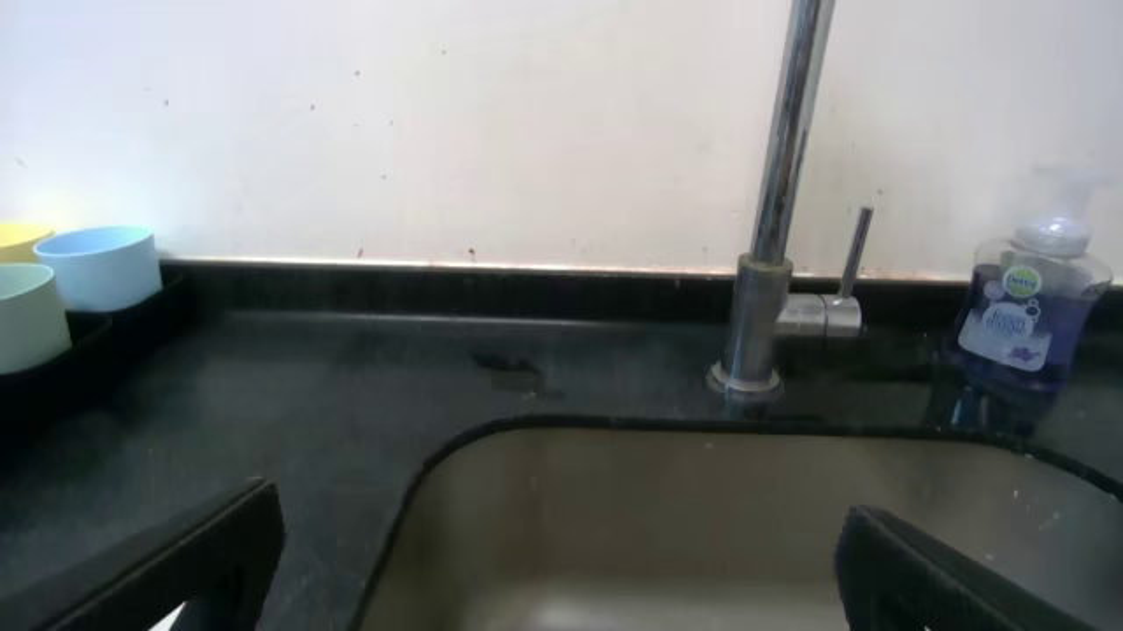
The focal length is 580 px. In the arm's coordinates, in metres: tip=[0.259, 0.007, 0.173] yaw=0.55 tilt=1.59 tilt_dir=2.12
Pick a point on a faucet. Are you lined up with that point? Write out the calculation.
Faucet: at (779, 209)
Where the gripper would land if lowered straight down: below the image
Gap right in the image ≈ 0.136 m
Gap up in the image ≈ 0.295 m
Image right, in the arm's axes = (cos(yaw), sin(yaw)) = (cos(0.55), sin(0.55)) = (0.853, 0.523)
Image up, in the arm's axes = (-sin(yaw), cos(yaw)) = (-0.523, 0.853)
Move = gap right * image right + gap up * image up = 0.136 * (0.853, 0.523) + 0.295 * (-0.523, 0.853) = (-0.038, 0.323) m
New position = tip + move = (0.259, 0.007) + (-0.038, 0.323) = (0.221, 0.330) m
Distance to move = sqrt((-0.038)^2 + 0.323^2) = 0.325 m
Lined up (within 0.02 m)? 0.325 >= 0.02, so no
